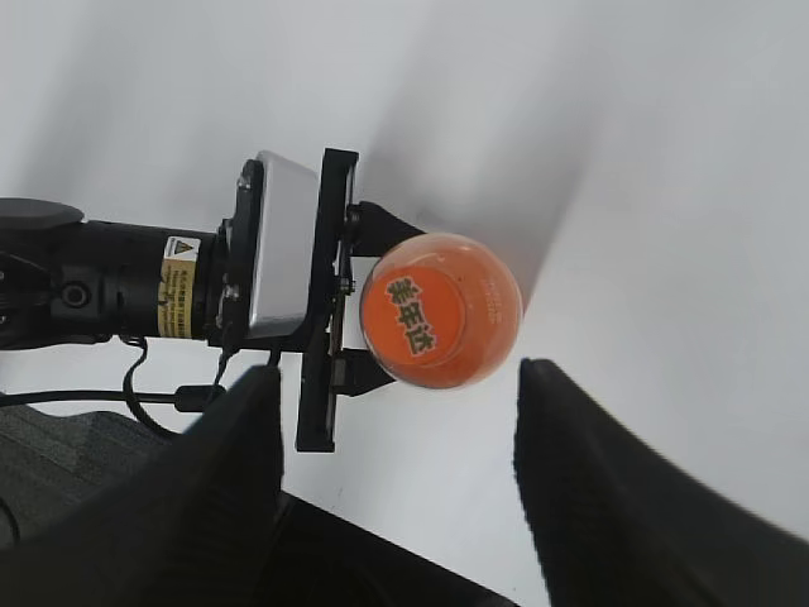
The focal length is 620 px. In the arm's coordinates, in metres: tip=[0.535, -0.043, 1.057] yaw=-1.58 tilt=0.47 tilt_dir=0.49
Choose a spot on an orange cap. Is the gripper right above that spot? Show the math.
Orange cap: at (413, 312)
Spot straight below the gripper: (447, 365)
Offset right in the picture ≈ -0.008 m
Offset up in the picture ≈ 0.015 m
Picture right, in the arm's axes = (cos(yaw), sin(yaw)) = (cos(-1.58), sin(-1.58)) = (-0.009, -1.000)
Picture up, in the arm's axes = (-sin(yaw), cos(yaw)) = (1.000, -0.009)
Move = offset right * picture right + offset up * picture up = -0.008 * (-0.009, -1.000) + 0.015 * (1.000, -0.009) = (0.015, 0.008) m
Goal = tip + move = (0.535, -0.043) + (0.015, 0.008) = (0.550, -0.035) m
Length of the move = sqrt(0.015^2 + 0.008^2) = 0.017 m
Lined up (within 0.02 m)? 0.017 < 0.02, so yes
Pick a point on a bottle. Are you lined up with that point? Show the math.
Bottle: at (443, 302)
Spot straight below the gripper: (447, 365)
Offset right in the picture ≈ 0.000 m
Offset up in the picture ≈ 0.018 m
Picture right, in the arm's axes = (cos(yaw), sin(yaw)) = (cos(-1.58), sin(-1.58)) = (-0.009, -1.000)
Picture up, in the arm's axes = (-sin(yaw), cos(yaw)) = (1.000, -0.009)
Move = offset right * picture right + offset up * picture up = 0.000 * (-0.009, -1.000) + 0.018 * (1.000, -0.009) = (0.018, 0.000) m
Goal = tip + move = (0.535, -0.043) + (0.018, 0.000) = (0.553, -0.043) m
Length of the move = sqrt(0.018^2 + 0.000^2) = 0.018 m
Lined up (within 0.02 m)? 0.018 < 0.02, so yes
